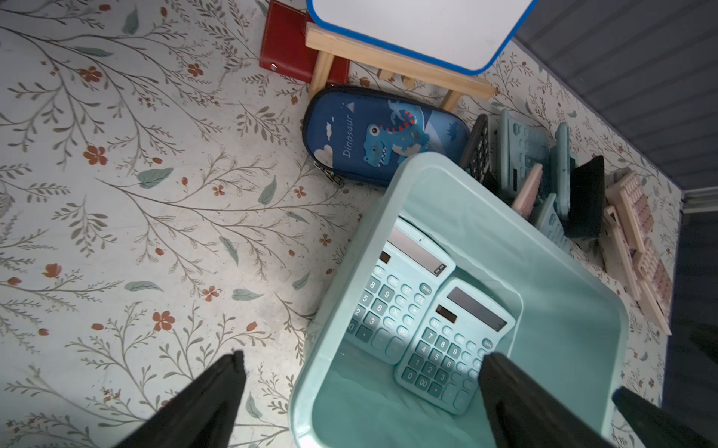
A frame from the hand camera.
Q1. Which should be considered farther from the gripper's fingertips, the dinosaur pouch or the red notebook?
A1. red notebook

Q2. The camera is staying still. Which way should the pale teal storage box located at column 524, row 268 move so it's centred from side to side in the photo?
A2. left

Q3. To line up with the calculator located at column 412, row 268, should the gripper sidestep left or right?
A3. right

Q4. Which way, up or down in the image, would the dinosaur pouch have to slide to end up at the calculator?
A4. down

Q5. The pale teal storage box located at column 524, row 268 stays where it is. Does the red notebook need to move up or down in the image to get there?
A5. down

